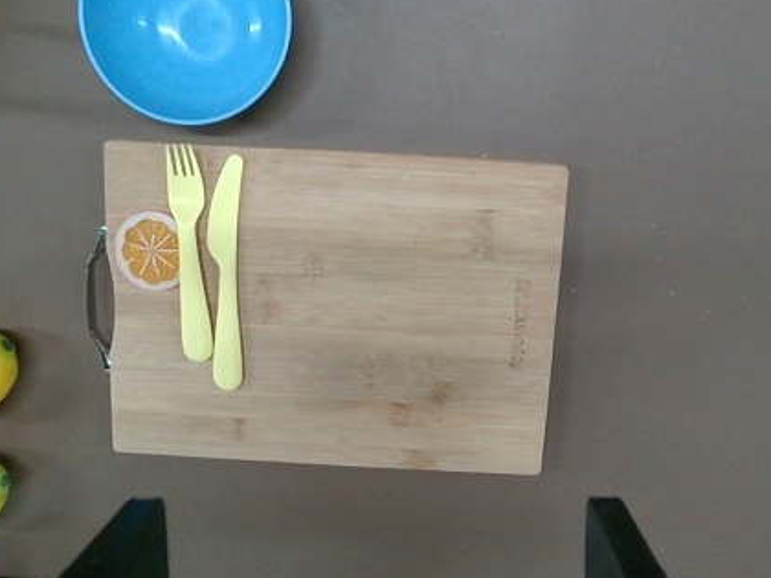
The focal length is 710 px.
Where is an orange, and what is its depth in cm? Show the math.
Location: (145, 237)
Opposite edges: (147, 211), (147, 289)
Apparent size = 289 − 211 = 78 px
Physical size ≈ 5.6 cm
Depth = focal length × physical size ÷ apparent size = 710 × 5.6 ÷ 78 = 51.0 cm
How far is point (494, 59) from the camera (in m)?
0.498
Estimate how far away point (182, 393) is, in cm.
53.1
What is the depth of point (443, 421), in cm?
53.4
